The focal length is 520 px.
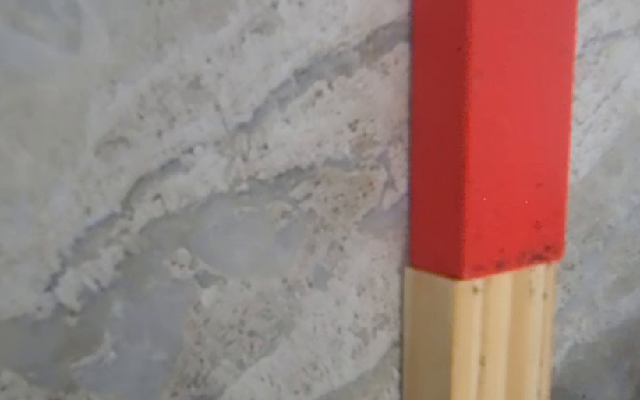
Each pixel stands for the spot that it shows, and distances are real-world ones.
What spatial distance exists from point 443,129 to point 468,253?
21 millimetres

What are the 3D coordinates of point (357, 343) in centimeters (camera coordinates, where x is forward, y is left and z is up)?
(10.6, -0.7, -2.7)

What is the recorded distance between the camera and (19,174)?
6.9cm

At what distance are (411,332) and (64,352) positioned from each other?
6.6cm

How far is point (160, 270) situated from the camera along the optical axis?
8.2 centimetres

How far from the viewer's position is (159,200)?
81 mm

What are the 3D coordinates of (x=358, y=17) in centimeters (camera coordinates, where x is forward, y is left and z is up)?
(9.8, -0.6, 3.1)

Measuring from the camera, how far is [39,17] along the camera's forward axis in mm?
69

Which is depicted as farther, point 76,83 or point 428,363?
point 428,363

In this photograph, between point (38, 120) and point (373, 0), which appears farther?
point (373, 0)

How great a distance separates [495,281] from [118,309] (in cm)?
6.8

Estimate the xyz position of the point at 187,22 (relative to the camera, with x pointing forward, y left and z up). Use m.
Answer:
(0.081, 0.021, 0.026)

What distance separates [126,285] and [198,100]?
0.030 m

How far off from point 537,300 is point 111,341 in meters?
0.082

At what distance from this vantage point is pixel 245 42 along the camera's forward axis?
8.7cm

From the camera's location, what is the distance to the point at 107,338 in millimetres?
78

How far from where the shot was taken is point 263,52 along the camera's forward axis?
0.290 ft

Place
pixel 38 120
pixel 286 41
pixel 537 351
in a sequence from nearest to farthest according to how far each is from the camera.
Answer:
1. pixel 38 120
2. pixel 286 41
3. pixel 537 351

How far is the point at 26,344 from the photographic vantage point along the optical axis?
2.82 inches

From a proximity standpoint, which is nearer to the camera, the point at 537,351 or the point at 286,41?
the point at 286,41

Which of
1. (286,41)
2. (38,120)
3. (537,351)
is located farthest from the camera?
(537,351)

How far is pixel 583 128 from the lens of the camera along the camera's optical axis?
0.453 ft

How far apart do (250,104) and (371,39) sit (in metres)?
0.027
